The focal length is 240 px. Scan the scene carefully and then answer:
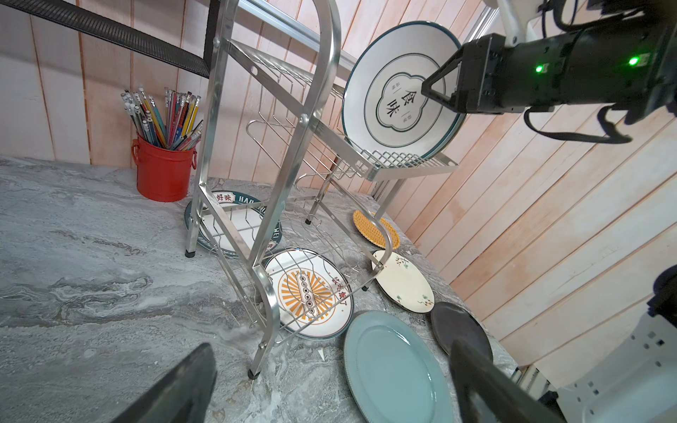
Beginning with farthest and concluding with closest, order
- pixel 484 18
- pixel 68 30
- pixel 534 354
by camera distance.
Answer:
pixel 484 18 → pixel 534 354 → pixel 68 30

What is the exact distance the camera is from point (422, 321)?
1.920 ft

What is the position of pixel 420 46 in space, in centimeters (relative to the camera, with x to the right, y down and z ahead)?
(12.5, -22.8, 33.5)

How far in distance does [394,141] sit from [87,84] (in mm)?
557

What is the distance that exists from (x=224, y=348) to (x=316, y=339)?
14.3 centimetres

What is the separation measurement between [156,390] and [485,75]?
32.7 cm

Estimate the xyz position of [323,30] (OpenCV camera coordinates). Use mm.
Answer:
(-6, -134, 181)

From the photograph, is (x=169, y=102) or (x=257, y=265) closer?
(x=257, y=265)

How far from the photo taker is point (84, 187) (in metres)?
0.438

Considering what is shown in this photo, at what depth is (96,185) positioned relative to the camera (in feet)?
1.476

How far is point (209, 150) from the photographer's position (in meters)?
0.339

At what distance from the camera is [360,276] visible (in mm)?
602

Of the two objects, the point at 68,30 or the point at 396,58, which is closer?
the point at 396,58

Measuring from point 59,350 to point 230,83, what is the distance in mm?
517

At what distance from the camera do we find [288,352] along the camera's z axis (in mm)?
386

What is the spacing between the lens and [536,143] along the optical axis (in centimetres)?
67.3

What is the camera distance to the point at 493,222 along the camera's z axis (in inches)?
29.51
